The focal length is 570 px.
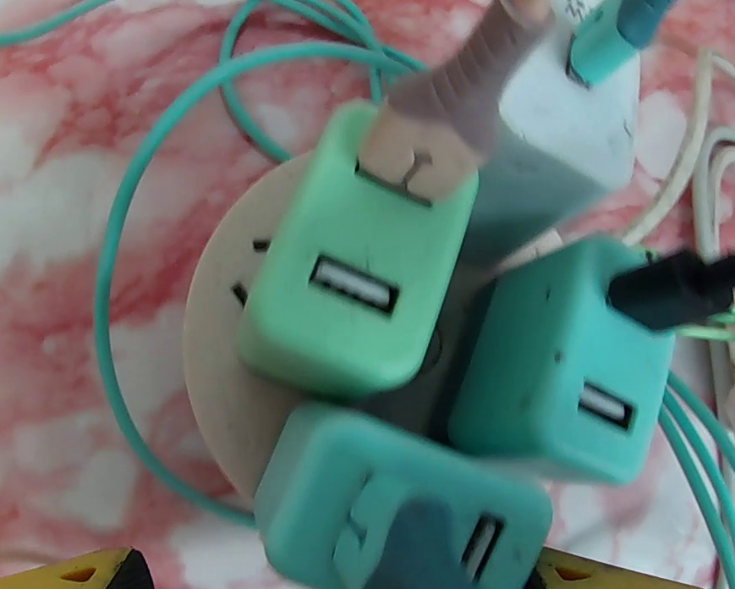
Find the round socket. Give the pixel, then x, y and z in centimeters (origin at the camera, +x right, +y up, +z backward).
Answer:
(210,354), at (-3.2, -1.2, -11.5)

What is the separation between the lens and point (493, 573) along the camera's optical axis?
0.074 meters

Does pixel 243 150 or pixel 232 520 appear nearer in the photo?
pixel 232 520

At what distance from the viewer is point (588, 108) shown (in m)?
0.091

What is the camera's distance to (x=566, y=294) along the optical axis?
89 millimetres

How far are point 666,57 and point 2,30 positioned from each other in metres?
0.272

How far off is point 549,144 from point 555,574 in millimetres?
68

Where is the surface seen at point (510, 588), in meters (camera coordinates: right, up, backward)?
(0.022, -0.043, -0.074)

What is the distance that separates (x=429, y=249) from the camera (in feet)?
0.265

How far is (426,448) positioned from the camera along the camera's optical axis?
0.075 m

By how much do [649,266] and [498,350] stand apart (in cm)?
3.4

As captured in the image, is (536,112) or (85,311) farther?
(85,311)

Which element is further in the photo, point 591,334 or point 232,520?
point 232,520

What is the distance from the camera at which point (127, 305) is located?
14.1 cm

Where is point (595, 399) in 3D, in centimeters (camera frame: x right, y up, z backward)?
(3.6, -1.6, -8.4)

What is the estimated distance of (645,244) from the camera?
0.187 m

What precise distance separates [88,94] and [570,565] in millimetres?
172

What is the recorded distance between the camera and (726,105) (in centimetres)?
22.3
